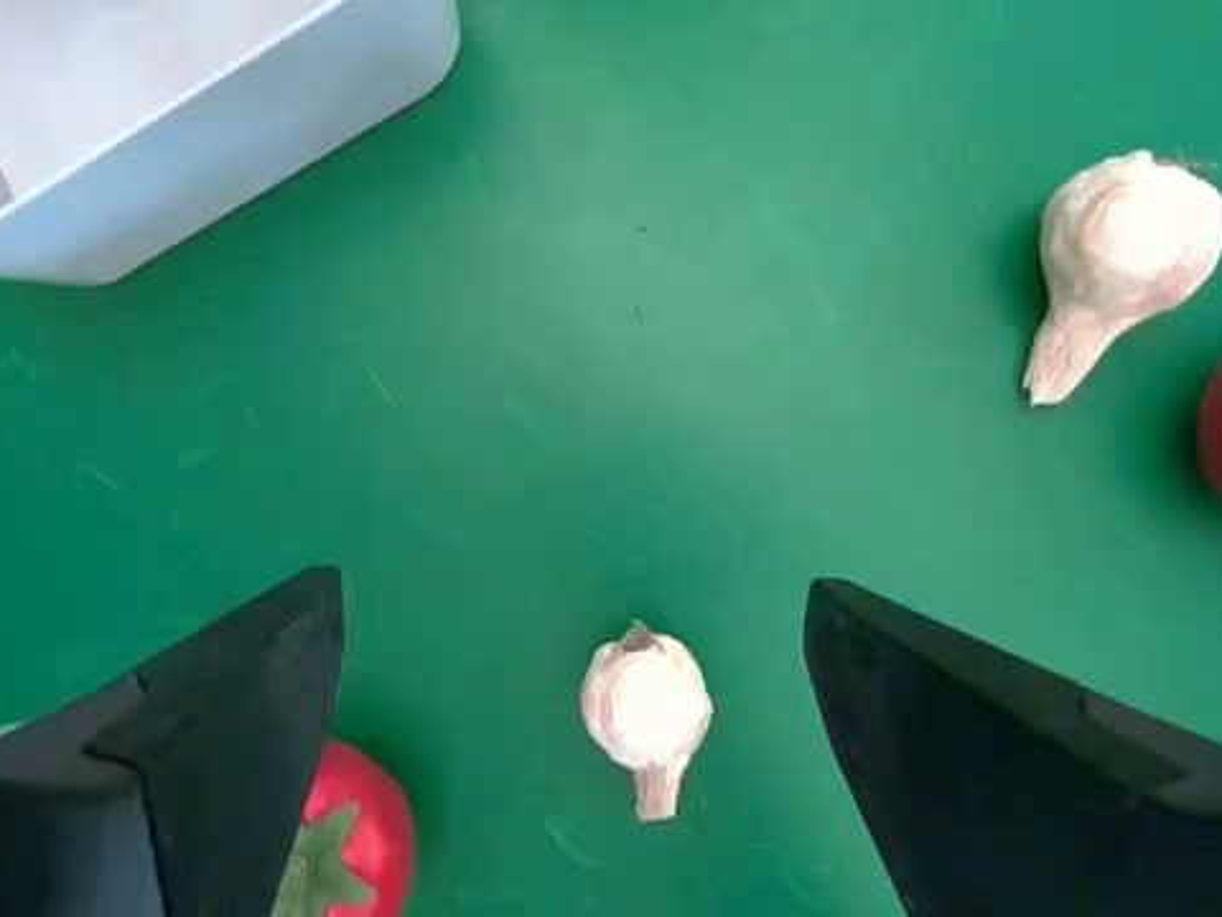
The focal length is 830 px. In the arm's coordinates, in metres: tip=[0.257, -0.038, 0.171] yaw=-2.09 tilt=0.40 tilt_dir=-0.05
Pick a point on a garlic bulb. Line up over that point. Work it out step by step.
Garlic bulb: at (1134, 220)
Spot straight below the gripper: (637, 518)
Gap right in the image ~ 0.134 m
Gap up in the image ~ 0.084 m
Image right, in the arm's axes = (cos(yaw), sin(yaw)) = (cos(-2.09), sin(-2.09)) = (-0.496, -0.868)
Image up, in the arm's axes = (-sin(yaw), cos(yaw)) = (0.868, -0.496)
Move = gap right * image right + gap up * image up = 0.134 * (-0.496, -0.868) + 0.084 * (0.868, -0.496) = (0.006, -0.158) m
New position = tip + move = (0.257, -0.038) + (0.006, -0.158) = (0.263, -0.196) m
Length of the move = sqrt(0.006**2 + (-0.158)**2) = 0.158 m
Lined up to begin with (within 0.02 m)? 0.158 >= 0.02, so no
